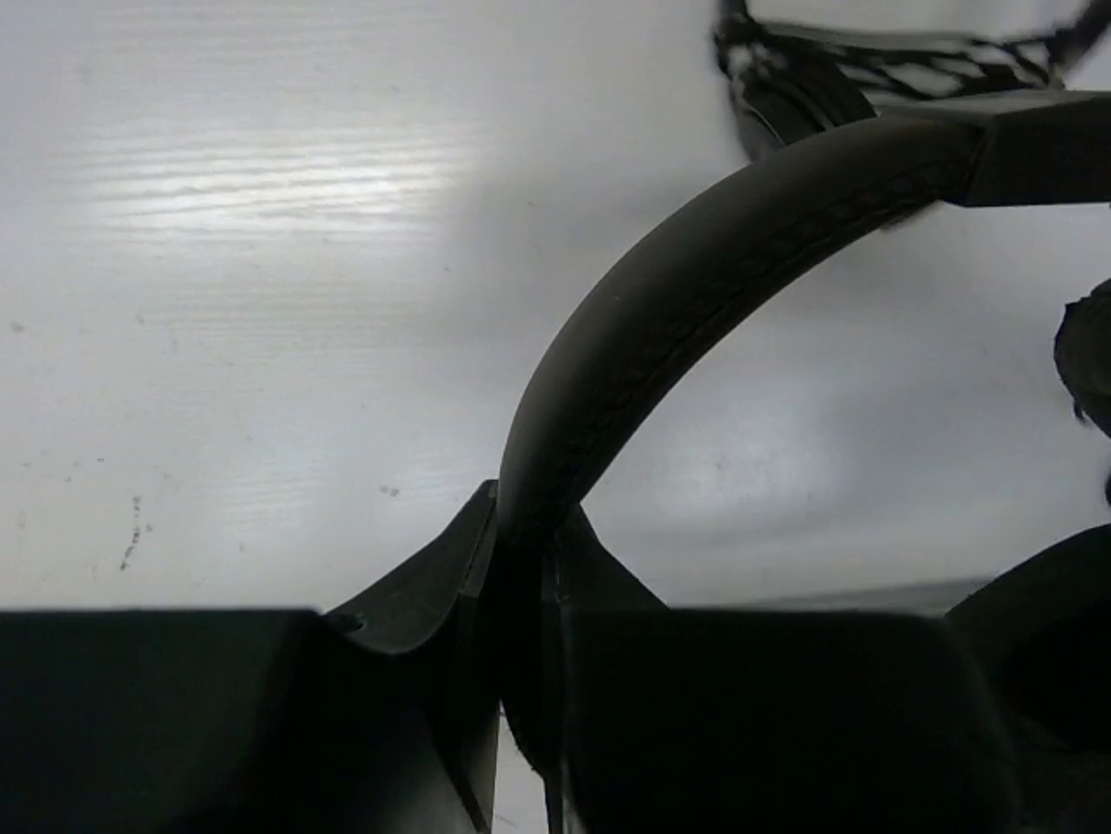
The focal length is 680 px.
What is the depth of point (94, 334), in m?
0.294
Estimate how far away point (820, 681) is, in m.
0.032
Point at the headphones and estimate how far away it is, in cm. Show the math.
Pixel: (804, 82)
Opposite edges: (729, 80), (1061, 80)
Size in pixels = 1061 − 729 = 332 px
Real size ≈ 12.2 cm
Distance from the camera = focal length × real size ÷ size in pixels = 680 × 12.2 ÷ 332 = 25.0 cm
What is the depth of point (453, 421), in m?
0.326
